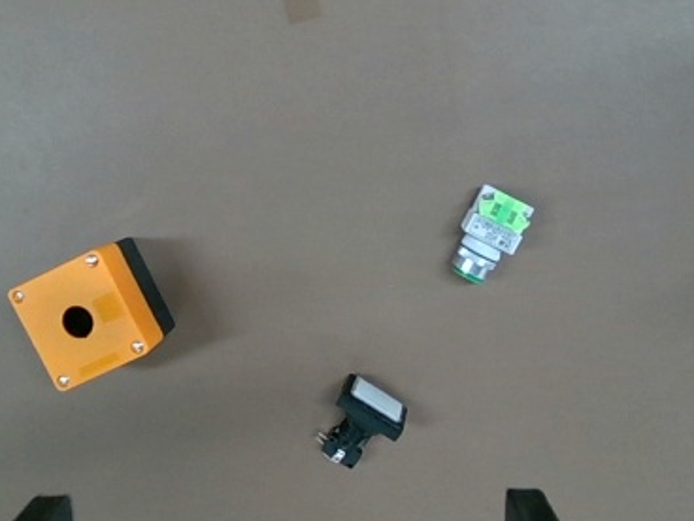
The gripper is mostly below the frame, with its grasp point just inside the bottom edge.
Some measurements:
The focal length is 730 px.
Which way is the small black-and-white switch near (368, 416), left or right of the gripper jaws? Right
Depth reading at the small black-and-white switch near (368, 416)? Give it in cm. Roughly 51.3 centimetres
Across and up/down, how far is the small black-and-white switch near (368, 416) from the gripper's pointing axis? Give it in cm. Right by 3.0 centimetres / down by 9.7 centimetres
